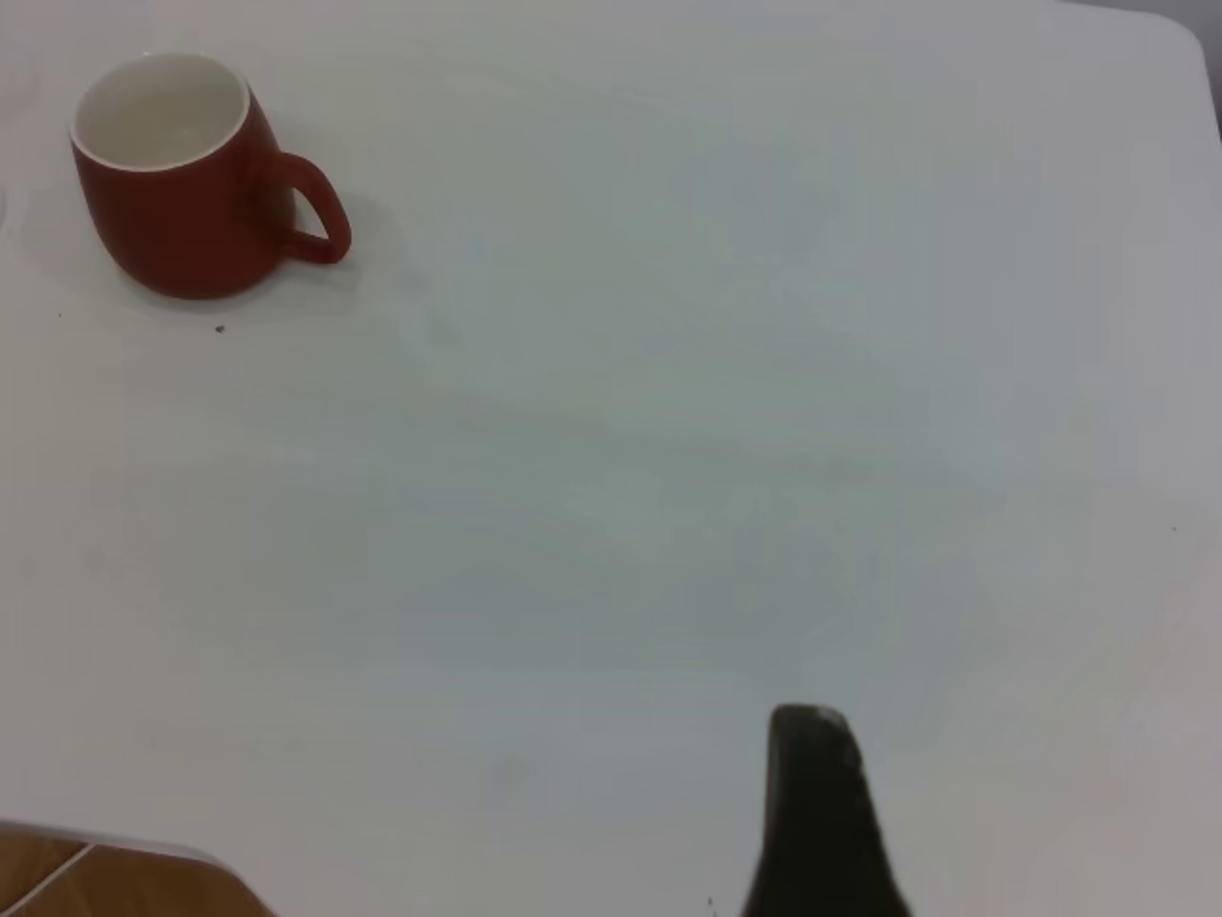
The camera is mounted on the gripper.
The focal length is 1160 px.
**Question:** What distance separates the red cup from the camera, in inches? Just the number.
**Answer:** 20.1

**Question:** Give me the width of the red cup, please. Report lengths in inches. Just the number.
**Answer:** 3.5

